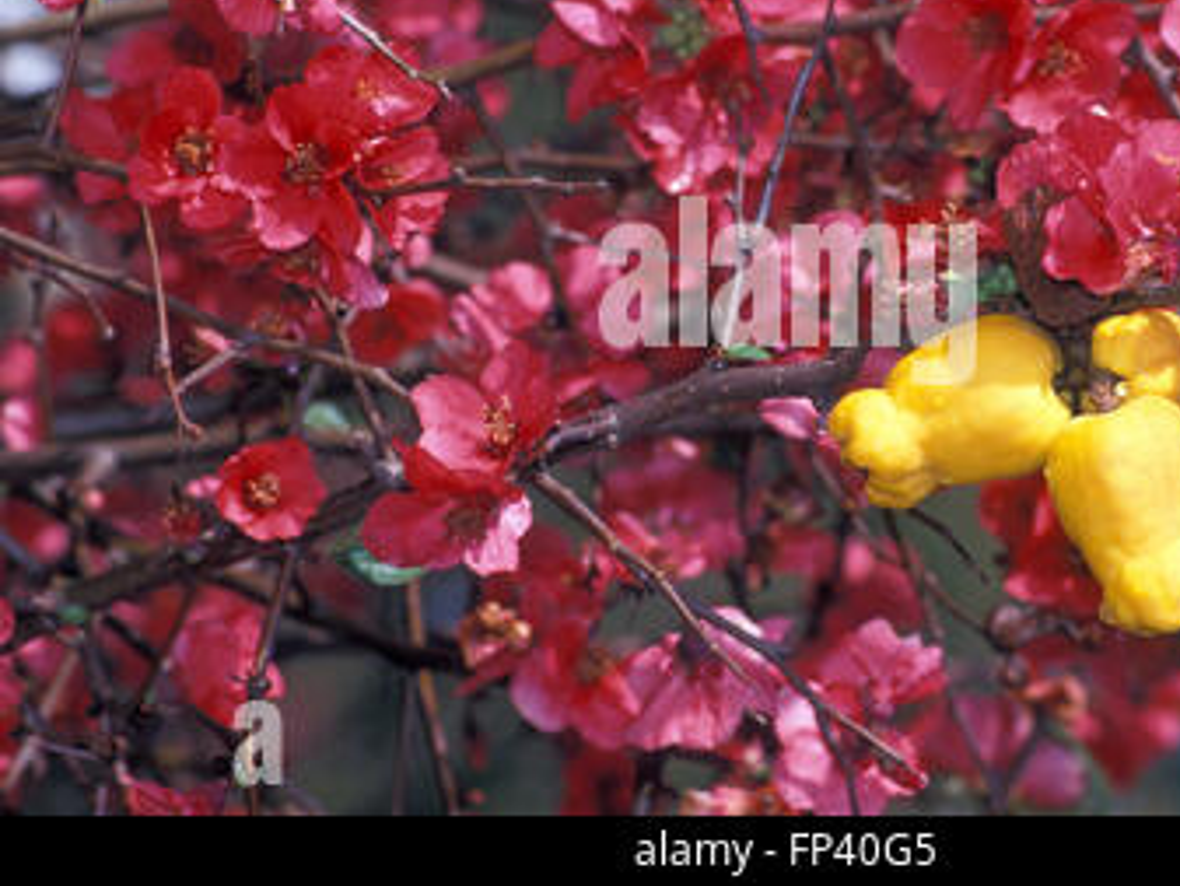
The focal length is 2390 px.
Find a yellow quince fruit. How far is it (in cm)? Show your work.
Position in the image: (957, 411)
Opposite edges: (845, 460), (1059, 362)
Size in the image = √((1059 − 845)² + (460 − 362)²) = 235 px
Real size ≈ 4.2 cm
Depth = focal length × real size ÷ size in the image = 2390 × 4.2 ÷ 235 = 42.7 cm
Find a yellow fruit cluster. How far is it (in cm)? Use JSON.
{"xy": [1080, 457], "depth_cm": 42.4}
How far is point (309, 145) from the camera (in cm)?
47.2
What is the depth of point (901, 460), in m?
0.427
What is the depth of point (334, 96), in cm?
46.6
